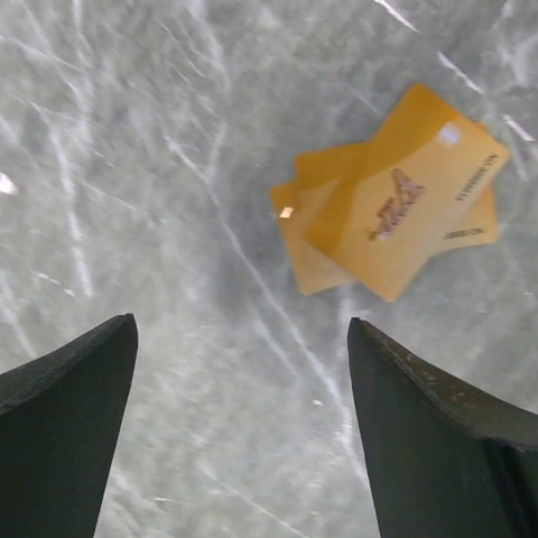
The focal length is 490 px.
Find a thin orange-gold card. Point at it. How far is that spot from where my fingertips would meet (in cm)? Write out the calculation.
Where the fingertips would meet: pixel (241, 328), depth ≈ 14.9 cm
Thin orange-gold card: pixel (399, 202), depth ≈ 22.1 cm
Forward = object depth - fingertip depth = 22.1 - 14.9 = 7.2 cm
Right of the fingertips ≈ 6.9 cm
Down from the fingertips ≈ -4.9 cm
Straight-line distance = √(forward² + right² + down²) = √(7.2² + 6.9² + (-4.9)²) = 11.1 cm
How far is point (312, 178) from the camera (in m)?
0.224
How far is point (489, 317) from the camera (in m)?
0.228
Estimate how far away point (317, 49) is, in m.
0.216
